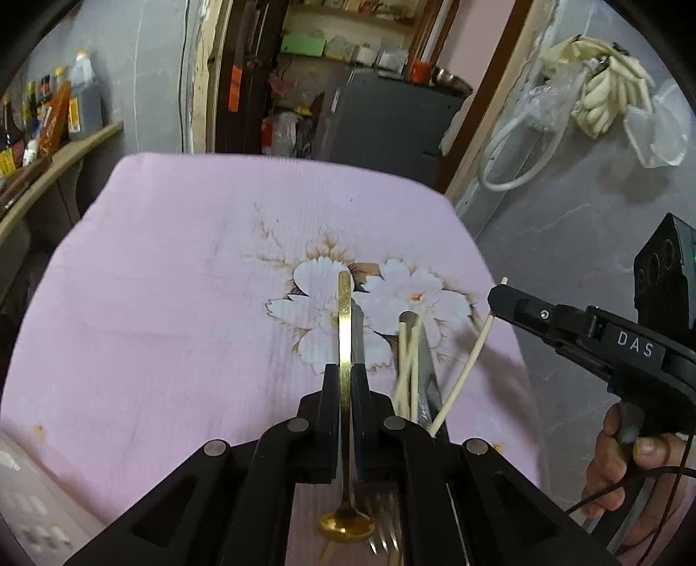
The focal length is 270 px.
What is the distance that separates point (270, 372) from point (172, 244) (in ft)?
0.476

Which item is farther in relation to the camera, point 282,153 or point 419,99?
point 282,153

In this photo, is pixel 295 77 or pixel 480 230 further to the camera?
pixel 295 77

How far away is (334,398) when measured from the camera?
9.6cm

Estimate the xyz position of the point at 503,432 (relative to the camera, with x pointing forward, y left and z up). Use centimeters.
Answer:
(16.1, -12.2, -9.8)

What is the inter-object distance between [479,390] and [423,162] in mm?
1010

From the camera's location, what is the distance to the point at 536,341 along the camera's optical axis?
1.655ft

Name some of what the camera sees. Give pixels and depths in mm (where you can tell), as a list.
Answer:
- pink cloth [174,283]: 176 mm
- gold spoon [345,322]
- silver knife [429,383]: 177 mm
- grey cabinet [383,117]: 778 mm
- fork [383,531]: 110 mm

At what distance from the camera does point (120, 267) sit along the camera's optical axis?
0.550 feet

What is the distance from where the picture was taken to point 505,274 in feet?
2.075

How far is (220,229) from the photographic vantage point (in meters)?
0.220

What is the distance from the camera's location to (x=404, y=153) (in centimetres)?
90.2

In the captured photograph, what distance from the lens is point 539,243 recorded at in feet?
1.672

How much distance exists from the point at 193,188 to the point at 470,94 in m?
1.047

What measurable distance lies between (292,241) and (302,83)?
1.672 m

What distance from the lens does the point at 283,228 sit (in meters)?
0.241

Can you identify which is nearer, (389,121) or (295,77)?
(389,121)

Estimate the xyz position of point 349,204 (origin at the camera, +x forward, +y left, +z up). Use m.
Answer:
(0.286, -0.007, 0.110)
